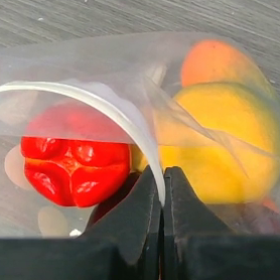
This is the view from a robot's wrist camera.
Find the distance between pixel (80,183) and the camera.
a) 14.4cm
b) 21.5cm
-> b
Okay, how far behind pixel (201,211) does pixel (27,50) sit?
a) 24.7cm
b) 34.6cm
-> a
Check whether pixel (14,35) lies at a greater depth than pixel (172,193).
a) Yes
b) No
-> a
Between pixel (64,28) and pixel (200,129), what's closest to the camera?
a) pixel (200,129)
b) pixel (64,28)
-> a
